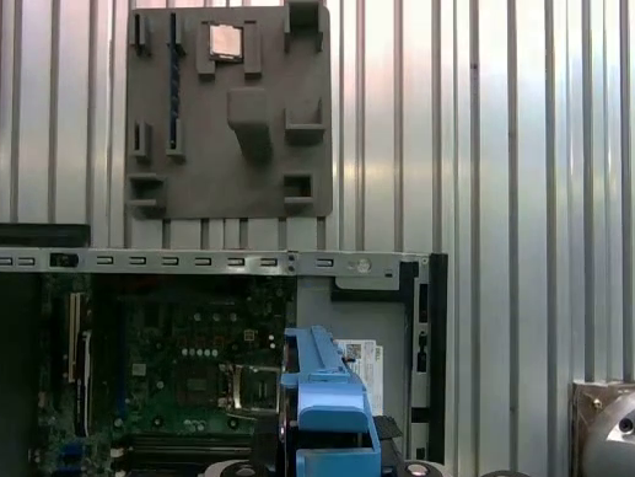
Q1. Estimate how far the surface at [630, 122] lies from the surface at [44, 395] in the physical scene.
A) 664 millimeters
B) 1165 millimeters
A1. A

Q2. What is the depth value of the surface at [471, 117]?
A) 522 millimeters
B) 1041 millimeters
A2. A

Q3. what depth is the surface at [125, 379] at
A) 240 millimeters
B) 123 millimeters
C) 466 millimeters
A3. C

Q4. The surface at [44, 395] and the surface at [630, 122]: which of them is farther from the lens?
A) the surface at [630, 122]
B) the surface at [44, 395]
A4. A

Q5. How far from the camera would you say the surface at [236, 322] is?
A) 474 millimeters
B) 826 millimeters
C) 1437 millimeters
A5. A

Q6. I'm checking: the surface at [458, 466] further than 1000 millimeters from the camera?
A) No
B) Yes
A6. A

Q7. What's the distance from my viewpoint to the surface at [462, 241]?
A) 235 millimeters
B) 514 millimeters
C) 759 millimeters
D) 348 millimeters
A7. B

